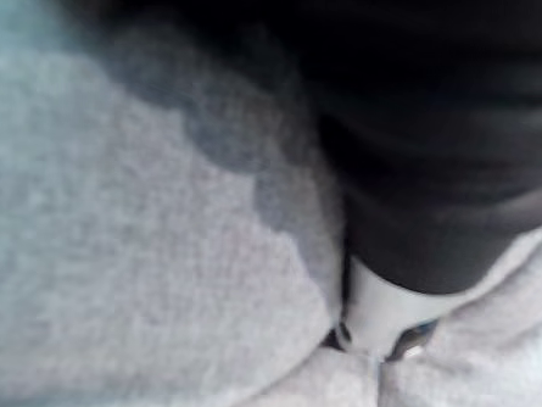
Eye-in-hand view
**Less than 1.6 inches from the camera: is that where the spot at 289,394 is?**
no

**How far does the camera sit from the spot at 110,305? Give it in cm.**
The depth of the spot at 110,305 is 5.9 centimeters.

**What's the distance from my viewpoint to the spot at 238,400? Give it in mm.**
Along the camera's viewing axis, the spot at 238,400 is 69 millimeters out.

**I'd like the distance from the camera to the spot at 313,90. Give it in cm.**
Seen from the camera, the spot at 313,90 lies at a depth of 6.2 centimeters.

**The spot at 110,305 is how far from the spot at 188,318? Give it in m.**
The spot at 188,318 and the spot at 110,305 are 0.013 meters apart.

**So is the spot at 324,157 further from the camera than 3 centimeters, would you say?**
yes

